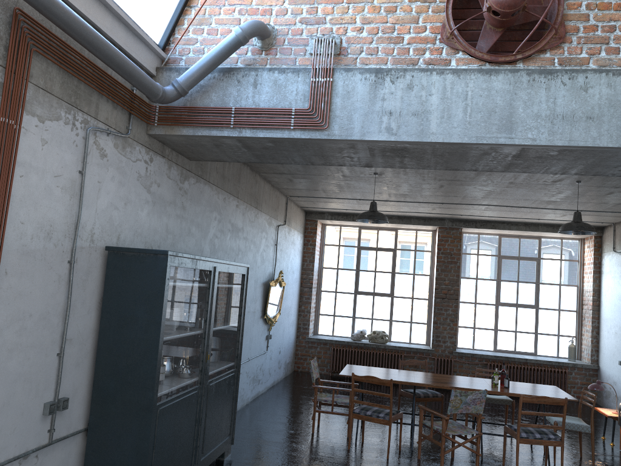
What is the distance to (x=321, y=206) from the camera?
1233 cm

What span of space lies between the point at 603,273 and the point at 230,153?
9729mm

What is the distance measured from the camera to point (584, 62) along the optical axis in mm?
4642

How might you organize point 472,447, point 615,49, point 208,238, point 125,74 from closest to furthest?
1. point 125,74
2. point 615,49
3. point 208,238
4. point 472,447

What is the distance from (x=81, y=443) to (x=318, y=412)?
4.40 metres

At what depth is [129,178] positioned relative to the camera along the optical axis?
194 inches

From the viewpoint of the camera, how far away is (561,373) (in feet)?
38.9

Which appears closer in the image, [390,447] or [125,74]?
[125,74]

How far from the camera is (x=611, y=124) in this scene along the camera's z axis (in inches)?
175

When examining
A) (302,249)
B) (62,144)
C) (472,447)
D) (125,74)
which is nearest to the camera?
(62,144)

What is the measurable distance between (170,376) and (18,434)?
1286 mm

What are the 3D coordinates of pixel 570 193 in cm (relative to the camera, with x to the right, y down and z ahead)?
(421, -64, 870)

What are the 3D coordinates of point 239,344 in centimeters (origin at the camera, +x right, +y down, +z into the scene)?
(-87, 136, 656)

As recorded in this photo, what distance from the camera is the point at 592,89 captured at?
177 inches

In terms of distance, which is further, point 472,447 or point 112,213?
point 472,447

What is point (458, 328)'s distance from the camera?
13.2 m

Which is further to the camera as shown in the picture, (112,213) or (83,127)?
(112,213)

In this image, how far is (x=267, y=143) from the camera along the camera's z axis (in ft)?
17.0

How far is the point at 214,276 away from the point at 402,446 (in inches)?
149

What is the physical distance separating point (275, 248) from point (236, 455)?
471 centimetres

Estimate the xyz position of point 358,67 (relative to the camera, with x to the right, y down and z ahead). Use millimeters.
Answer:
(441, -1538, 4988)

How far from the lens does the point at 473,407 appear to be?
6518mm

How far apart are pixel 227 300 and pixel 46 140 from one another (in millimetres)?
2848
